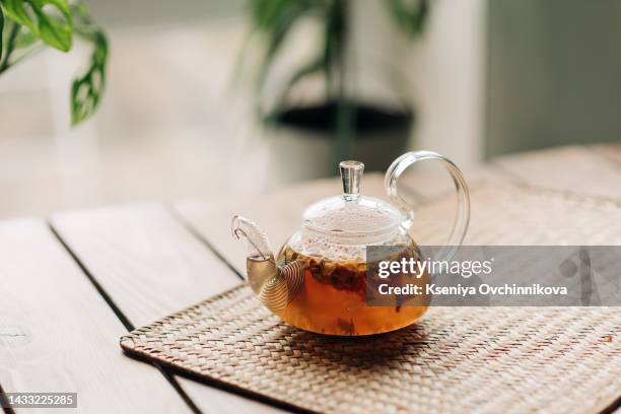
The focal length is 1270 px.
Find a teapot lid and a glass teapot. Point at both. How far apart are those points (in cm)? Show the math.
Teapot lid: pixel (353, 212), depth ≈ 97.7 cm
Glass teapot: pixel (341, 255), depth ≈ 96.2 cm
Gap across the image ≈ 3.4 cm
Depth gap = 97.7 − 96.2 = 1.5 cm
Distance = √(gap across the image² + depth gap²) = √(3.4² + 1.5²) = 3.7 cm
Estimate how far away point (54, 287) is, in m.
1.134
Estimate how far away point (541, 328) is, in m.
1.024
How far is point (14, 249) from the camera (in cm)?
123.3
